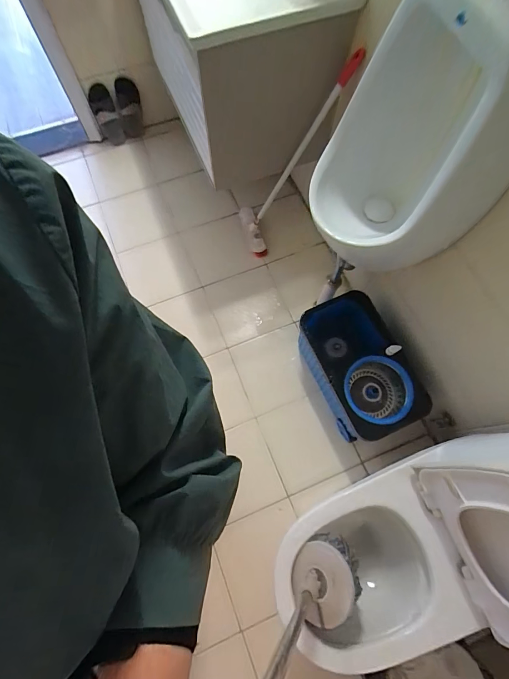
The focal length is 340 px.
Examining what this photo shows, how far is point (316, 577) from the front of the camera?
2.546 feet

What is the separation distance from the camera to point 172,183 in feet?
5.258

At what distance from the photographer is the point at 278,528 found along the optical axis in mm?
1176

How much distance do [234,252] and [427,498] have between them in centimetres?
115.1

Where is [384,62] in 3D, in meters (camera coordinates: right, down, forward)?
(0.260, -0.552, 0.682)

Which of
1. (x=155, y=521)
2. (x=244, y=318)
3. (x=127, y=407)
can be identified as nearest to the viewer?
(x=127, y=407)

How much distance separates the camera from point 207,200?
1.510 metres

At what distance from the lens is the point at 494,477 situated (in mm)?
601

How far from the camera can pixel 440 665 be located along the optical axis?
30.59 inches

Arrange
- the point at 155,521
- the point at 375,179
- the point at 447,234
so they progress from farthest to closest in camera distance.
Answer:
the point at 375,179
the point at 447,234
the point at 155,521

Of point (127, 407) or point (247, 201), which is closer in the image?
point (127, 407)

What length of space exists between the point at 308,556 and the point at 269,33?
1248mm

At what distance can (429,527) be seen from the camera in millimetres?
846

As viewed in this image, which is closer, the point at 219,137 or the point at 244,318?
the point at 219,137

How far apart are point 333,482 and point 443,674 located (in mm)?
528

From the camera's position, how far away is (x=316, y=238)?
1526mm

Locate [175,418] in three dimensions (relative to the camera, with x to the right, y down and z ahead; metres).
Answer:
(-0.058, 0.058, 0.250)

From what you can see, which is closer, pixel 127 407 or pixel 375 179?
pixel 127 407

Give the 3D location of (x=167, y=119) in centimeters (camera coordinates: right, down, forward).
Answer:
(-38.9, -98.2, 153.1)

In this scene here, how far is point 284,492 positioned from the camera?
48.05 inches

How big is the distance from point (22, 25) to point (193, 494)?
270.0 cm

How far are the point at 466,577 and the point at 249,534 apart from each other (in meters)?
0.660

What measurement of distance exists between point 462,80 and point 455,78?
0.014 m
